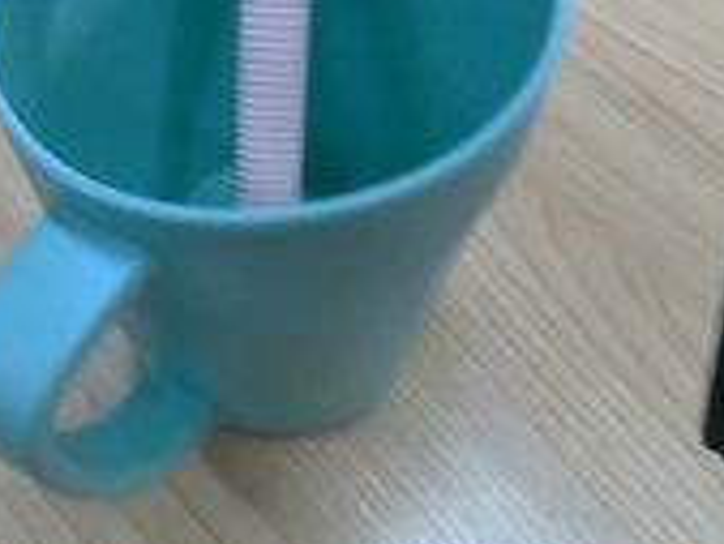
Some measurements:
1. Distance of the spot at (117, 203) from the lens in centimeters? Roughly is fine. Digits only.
11
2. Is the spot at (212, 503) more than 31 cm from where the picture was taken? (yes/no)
No
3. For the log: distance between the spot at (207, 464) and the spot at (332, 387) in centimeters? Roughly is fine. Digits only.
4
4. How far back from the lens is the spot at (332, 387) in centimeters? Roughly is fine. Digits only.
18
